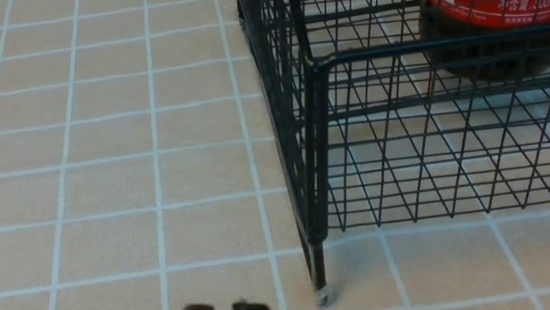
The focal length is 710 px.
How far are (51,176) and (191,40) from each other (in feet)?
0.474

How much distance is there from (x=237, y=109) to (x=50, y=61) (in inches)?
5.43

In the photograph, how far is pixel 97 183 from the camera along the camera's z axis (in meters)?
0.358

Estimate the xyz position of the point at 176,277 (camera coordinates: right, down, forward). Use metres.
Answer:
(-0.043, 0.053, 0.308)

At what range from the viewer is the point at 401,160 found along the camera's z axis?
354 mm

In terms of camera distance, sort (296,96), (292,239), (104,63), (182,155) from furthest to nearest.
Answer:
(104,63)
(182,155)
(292,239)
(296,96)

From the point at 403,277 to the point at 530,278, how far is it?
0.050 m

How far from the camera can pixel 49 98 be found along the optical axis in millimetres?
420

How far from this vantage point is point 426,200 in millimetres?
334

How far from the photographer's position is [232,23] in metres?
0.476

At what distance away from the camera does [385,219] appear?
0.328 meters

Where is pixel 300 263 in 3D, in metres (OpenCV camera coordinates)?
(0.011, 0.047, 0.312)

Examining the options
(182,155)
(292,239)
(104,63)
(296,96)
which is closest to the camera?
(296,96)

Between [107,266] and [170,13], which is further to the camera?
[170,13]

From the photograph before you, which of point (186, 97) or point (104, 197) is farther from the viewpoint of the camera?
point (186, 97)

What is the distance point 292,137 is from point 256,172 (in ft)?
0.204

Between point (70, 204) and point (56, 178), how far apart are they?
2.3 cm

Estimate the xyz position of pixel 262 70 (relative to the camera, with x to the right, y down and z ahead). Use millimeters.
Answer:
(-7, -47, 400)

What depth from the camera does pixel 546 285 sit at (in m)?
0.298

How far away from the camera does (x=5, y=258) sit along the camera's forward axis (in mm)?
320

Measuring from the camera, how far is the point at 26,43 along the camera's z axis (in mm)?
471

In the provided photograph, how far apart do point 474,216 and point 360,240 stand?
5.3cm

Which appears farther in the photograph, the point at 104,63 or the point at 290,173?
the point at 104,63
